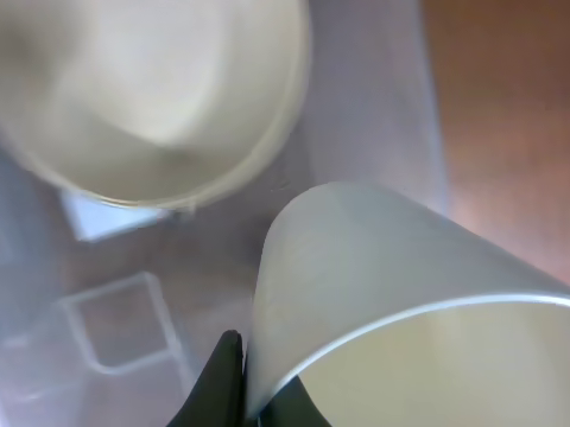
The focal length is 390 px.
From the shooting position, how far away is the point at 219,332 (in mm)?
341

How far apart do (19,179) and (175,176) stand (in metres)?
0.124

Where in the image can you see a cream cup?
(393,310)

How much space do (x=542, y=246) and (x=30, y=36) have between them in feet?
1.693

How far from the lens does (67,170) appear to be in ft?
0.835

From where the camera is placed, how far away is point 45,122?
25.8 centimetres

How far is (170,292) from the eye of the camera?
0.323 metres

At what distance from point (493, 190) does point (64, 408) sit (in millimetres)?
452

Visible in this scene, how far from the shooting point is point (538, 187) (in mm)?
428

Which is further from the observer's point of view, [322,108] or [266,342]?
[322,108]

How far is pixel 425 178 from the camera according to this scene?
0.385m

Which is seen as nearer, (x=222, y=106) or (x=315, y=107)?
(x=222, y=106)

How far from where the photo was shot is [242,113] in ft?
0.944

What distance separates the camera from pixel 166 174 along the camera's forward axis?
27.4 centimetres

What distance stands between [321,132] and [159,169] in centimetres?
14.6

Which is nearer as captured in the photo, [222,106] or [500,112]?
[222,106]

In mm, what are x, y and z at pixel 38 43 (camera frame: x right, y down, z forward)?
(-171, -118, 252)

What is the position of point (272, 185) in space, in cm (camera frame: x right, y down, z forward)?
(-1.2, -2.4, 33.9)
